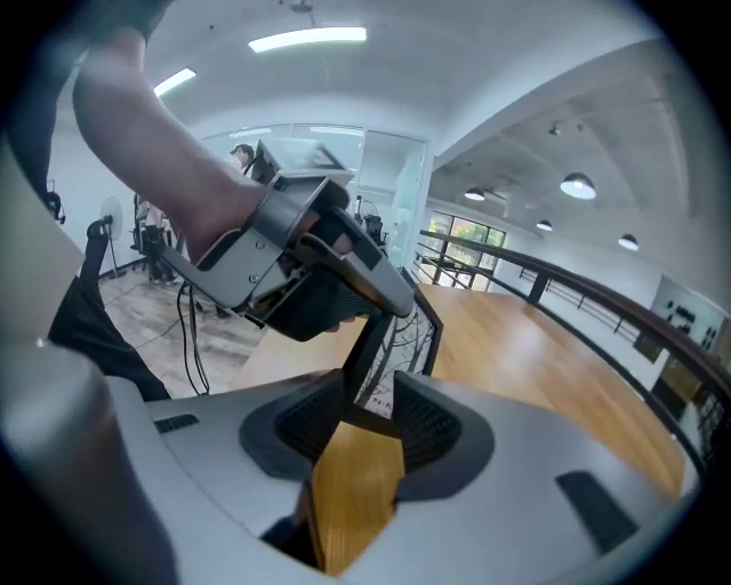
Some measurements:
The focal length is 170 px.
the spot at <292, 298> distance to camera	138 mm
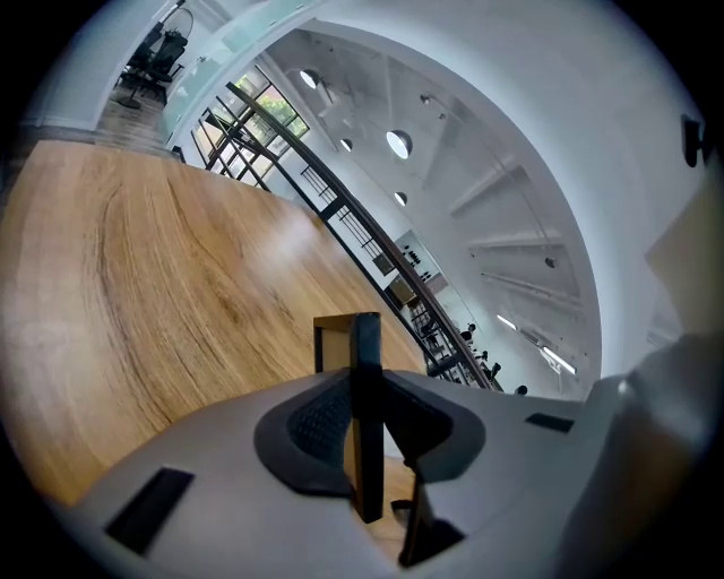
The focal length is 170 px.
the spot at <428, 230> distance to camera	5251 mm
